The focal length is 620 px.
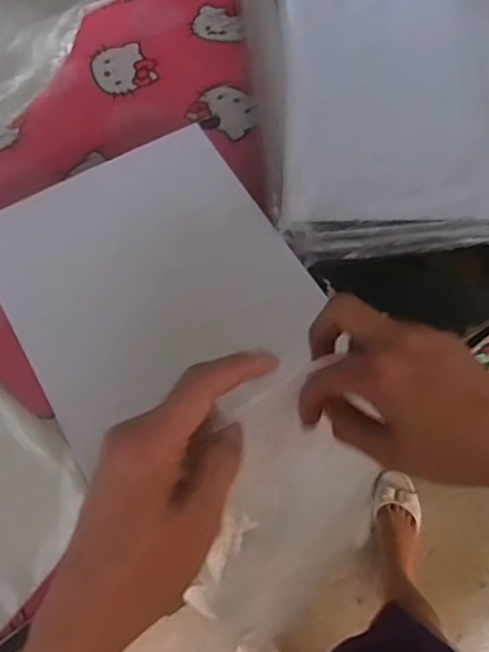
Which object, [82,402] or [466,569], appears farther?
[466,569]

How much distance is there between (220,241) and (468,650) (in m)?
1.125

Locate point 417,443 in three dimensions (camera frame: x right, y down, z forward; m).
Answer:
(0.090, 0.060, 0.325)

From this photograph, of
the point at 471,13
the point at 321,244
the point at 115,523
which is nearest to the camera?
the point at 115,523

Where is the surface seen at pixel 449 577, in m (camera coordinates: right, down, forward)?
(0.430, 0.521, 1.341)

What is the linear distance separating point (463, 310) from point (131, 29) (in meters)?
0.535

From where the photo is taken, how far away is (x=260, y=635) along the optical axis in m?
1.300

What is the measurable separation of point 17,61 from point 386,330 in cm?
60.1

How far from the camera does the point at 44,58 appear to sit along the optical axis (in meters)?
0.729

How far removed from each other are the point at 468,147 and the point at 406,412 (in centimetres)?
42.7

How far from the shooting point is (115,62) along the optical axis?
74.9 centimetres

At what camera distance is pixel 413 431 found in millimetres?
326

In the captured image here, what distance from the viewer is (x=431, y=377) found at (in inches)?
12.67

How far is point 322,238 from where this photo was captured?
60.3 centimetres

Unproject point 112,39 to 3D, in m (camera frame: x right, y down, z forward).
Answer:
(-0.167, -0.362, 0.762)

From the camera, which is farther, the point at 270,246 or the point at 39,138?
the point at 39,138

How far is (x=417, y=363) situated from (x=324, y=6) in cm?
56.5

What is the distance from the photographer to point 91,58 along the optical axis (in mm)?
749

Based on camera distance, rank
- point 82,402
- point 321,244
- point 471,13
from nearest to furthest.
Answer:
point 82,402 < point 321,244 < point 471,13

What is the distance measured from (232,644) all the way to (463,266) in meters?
1.018

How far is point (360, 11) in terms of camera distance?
710mm

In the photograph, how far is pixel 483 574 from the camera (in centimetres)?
132.9

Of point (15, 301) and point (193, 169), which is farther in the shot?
point (193, 169)
